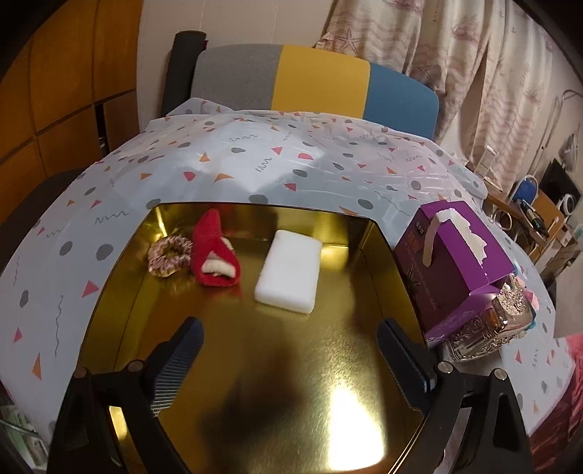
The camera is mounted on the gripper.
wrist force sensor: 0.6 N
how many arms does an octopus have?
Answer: An octopus has eight arms.
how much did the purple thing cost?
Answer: Can't tell its price from a photo.
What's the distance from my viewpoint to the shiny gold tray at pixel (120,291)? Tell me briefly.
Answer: 0.172 meters, roughly.
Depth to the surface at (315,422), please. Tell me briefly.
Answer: 0.150 meters, roughly.
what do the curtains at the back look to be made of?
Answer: They look like they're made of fabric.
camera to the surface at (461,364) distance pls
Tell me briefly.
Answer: Estimated at 0.177 meters.
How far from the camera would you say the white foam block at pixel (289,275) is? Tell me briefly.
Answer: Estimated at 0.225 meters.
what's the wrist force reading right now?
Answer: The wrist force sensor reads 0.6 N.
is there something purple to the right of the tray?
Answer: Yes, a purple box-like object sits just right of the tray.
